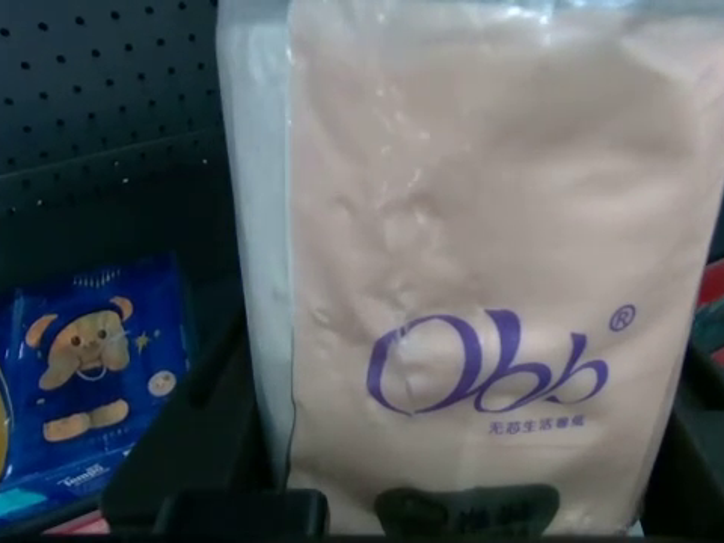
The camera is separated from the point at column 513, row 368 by 0.075 metres.
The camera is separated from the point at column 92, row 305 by 0.351 metres.
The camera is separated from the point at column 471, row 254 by 0.070 metres.
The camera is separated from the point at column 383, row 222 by 0.069 metres.
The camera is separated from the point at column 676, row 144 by 0.064 metres.
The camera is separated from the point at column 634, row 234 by 0.068 metres.
